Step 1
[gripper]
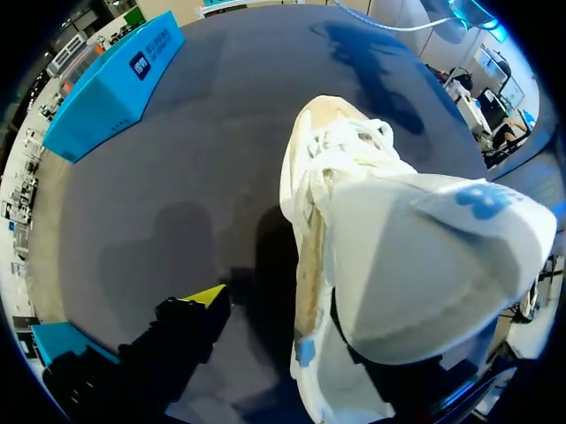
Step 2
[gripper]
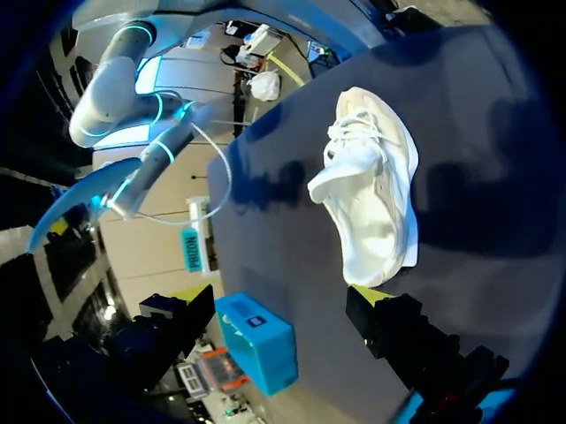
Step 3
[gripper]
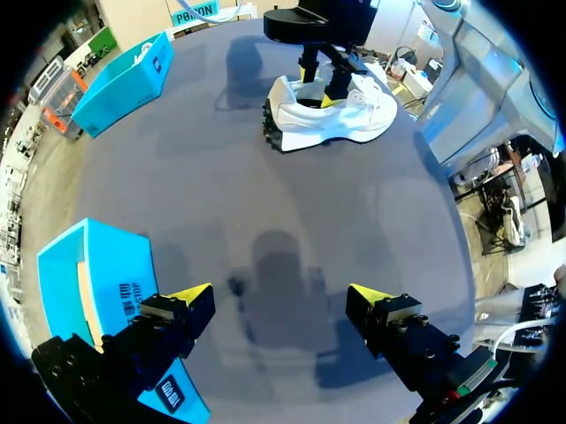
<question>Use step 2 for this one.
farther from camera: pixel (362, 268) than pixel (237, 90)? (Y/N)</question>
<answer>N</answer>
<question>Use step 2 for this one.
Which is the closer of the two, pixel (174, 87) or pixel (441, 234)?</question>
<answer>It's pixel (441, 234).</answer>
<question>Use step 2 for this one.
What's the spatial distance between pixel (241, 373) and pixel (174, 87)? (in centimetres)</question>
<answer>I'd say 418.3 centimetres.</answer>
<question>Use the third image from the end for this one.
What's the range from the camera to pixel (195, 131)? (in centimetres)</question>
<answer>About 21.1 centimetres from the camera.</answer>
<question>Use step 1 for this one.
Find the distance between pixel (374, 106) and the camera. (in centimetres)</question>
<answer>20.8 centimetres from the camera.</answer>
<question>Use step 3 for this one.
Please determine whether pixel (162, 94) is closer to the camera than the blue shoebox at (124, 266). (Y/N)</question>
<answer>N</answer>
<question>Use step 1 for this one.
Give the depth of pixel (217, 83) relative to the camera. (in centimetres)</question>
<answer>Its depth is about 23.2 centimetres.</answer>
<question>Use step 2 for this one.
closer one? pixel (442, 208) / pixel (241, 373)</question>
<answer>Should be pixel (442, 208).</answer>
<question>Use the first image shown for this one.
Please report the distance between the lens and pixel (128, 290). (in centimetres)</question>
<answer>17.0 centimetres.</answer>
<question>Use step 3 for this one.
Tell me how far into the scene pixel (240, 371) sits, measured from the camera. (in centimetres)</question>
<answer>It's 21.6 centimetres away.</answer>
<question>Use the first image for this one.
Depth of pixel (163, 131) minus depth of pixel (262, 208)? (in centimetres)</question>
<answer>Close to 3.3 centimetres.</answer>
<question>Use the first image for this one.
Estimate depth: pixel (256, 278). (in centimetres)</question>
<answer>17.0 centimetres, roughly.</answer>
